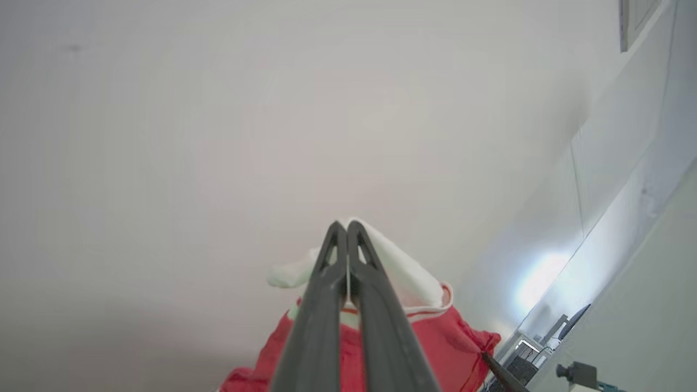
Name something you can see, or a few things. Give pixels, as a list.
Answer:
- garment (402, 278)

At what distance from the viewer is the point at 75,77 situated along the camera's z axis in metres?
0.190

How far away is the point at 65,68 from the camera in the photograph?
0.186m
